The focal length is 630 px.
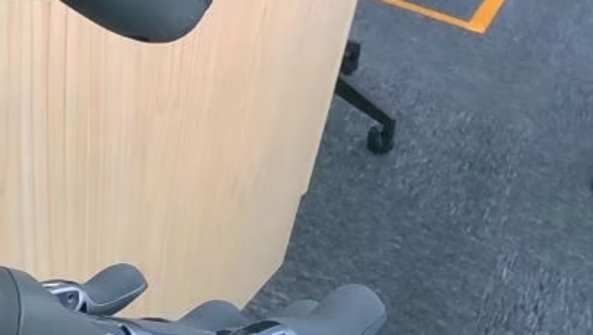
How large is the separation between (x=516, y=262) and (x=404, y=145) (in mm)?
371

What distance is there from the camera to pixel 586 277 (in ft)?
4.077

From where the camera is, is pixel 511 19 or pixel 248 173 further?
pixel 511 19

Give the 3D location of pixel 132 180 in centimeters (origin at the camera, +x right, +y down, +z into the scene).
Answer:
(-13.3, 1.1, 50.1)

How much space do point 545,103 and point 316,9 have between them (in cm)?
130.4

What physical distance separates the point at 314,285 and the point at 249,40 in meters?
0.566

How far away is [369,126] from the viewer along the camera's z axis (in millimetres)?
1521

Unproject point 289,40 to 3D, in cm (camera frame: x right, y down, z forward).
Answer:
(-0.9, -13.6, 67.3)

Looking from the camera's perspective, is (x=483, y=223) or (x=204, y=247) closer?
(x=204, y=247)

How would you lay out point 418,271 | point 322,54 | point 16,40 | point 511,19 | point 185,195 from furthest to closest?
point 511,19, point 418,271, point 322,54, point 185,195, point 16,40

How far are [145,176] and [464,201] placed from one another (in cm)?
95.8

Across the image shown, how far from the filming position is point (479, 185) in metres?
1.420

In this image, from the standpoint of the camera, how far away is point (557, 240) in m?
1.318

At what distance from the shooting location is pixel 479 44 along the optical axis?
2.102 metres

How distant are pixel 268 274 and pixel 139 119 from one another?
57.7 cm

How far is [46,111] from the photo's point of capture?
14.63 inches

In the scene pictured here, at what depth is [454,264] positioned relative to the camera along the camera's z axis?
3.878 feet

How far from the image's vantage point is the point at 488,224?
4.288 feet

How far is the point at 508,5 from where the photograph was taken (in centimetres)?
248.8

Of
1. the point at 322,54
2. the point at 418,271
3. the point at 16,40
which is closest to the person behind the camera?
the point at 16,40

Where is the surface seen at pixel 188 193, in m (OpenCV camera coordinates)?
(-0.106, 0.026, 0.608)

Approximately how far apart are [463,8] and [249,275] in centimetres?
174.4

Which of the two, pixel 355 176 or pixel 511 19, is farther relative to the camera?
pixel 511 19
